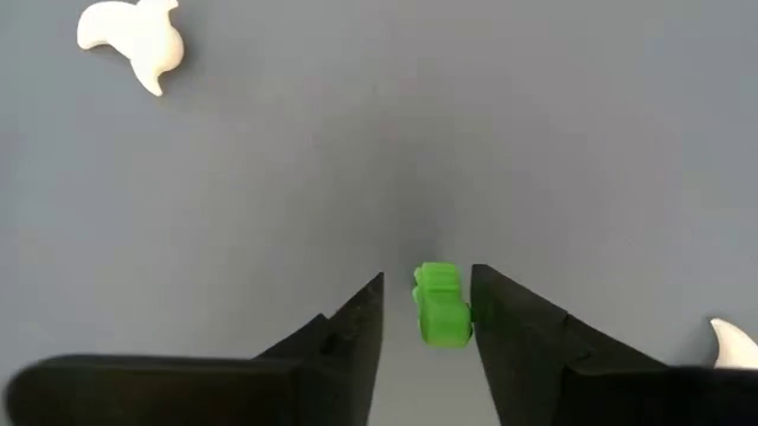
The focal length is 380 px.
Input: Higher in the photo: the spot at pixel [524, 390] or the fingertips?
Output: In the photo, the fingertips appear higher than the spot at pixel [524, 390].
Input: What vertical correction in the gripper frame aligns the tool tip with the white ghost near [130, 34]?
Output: Go 6.7 cm up.
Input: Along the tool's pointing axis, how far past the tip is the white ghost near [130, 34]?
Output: The white ghost near [130, 34]: 1.5 cm.
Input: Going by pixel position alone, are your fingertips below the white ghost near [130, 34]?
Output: Yes.
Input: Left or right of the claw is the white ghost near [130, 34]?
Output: Easy: left.
